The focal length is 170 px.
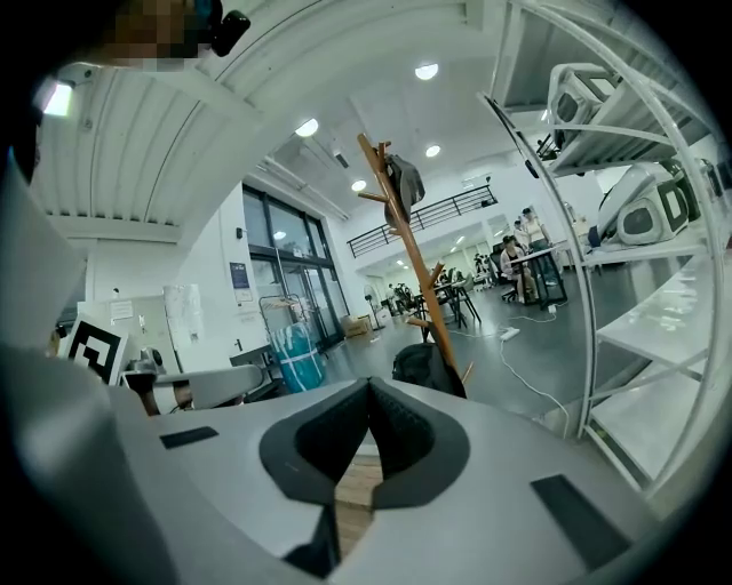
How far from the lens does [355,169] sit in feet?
15.422

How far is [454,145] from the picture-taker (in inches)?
170.82

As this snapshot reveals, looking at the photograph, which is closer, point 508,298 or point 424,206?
point 508,298

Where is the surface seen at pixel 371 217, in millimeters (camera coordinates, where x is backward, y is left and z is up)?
(-6288, -57, 2853)

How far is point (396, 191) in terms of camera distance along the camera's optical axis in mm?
482

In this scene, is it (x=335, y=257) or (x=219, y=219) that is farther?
(x=335, y=257)

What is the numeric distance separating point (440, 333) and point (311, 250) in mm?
5198

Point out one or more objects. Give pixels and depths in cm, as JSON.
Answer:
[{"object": "rack", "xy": [422, 272], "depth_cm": 45.7}, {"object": "backpack", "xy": [423, 366], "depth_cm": 46.2}]

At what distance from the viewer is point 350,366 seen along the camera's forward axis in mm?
2674

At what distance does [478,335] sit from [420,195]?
2.162m

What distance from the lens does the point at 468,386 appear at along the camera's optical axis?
3.843 feet

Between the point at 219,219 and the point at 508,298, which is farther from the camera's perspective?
the point at 508,298

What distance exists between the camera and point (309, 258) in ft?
15.294

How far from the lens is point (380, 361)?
98.95 inches

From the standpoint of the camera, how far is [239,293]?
238.0 centimetres

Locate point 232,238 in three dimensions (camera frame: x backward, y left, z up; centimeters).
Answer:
(-249.5, 241.9, 94.9)

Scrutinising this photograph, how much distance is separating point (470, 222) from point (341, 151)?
4634mm

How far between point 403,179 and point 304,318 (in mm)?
3745
